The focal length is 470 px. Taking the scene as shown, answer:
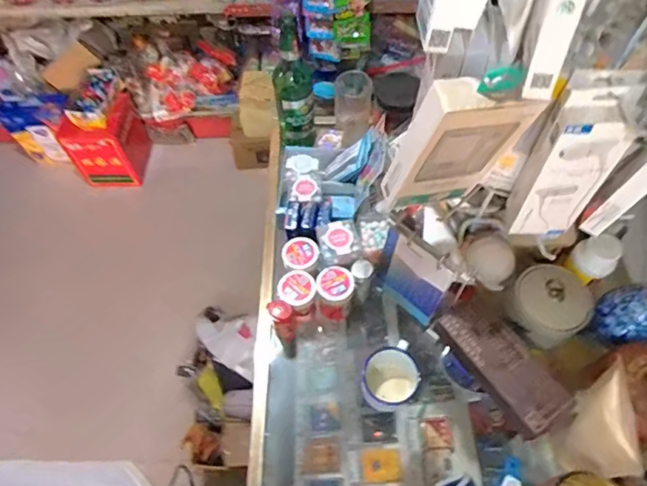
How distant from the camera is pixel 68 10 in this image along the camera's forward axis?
1741 millimetres

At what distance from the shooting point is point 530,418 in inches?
22.37

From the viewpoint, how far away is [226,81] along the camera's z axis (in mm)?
2071

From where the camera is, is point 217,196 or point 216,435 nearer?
point 216,435

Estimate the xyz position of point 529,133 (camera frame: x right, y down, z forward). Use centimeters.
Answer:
(21.9, -11.6, 50.4)

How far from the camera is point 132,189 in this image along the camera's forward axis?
227.8 cm

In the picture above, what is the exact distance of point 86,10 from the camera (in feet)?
5.633

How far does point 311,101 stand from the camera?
826 millimetres

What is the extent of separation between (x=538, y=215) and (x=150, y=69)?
6.388ft

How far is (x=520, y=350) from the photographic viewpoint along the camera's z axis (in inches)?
23.91

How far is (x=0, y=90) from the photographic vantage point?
1.966 meters

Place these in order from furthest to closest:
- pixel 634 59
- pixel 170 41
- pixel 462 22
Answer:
1. pixel 170 41
2. pixel 634 59
3. pixel 462 22

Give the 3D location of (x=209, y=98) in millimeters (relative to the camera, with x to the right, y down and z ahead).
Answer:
(-506, -640, 2097)

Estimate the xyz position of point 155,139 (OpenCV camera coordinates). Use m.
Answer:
(-0.768, -0.473, 2.172)

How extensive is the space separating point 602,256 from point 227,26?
1.879 m

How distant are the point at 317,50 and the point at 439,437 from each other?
1479mm

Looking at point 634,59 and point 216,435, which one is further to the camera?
point 216,435

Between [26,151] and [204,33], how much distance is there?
98.5cm

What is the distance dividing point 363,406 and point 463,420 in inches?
8.27

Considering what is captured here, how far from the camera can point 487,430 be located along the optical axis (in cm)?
87.7

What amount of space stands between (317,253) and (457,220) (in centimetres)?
24.7

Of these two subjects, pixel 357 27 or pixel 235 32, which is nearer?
pixel 357 27

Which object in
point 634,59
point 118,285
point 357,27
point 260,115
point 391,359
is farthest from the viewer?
point 118,285
